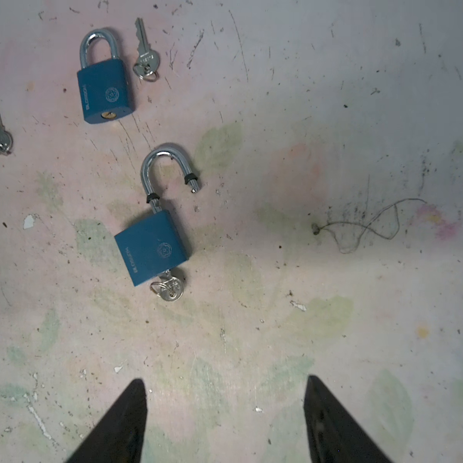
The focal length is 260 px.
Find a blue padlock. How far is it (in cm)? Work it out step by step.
Position in the image: (103, 82)
Endpoints: (92, 31), (109, 120)
Span in pixels = sqrt((109 - 92)^2 + (120 - 31)^2) = 91 px
True span: about 7.2 cm
Depth = focal length * true span / span in pixels = 260 * 7.2 / 91 = 20.6 cm
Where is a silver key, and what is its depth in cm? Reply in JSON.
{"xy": [146, 65], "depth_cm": 20.1}
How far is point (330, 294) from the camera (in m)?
0.185
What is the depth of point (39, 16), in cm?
21.7
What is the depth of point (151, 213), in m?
0.206
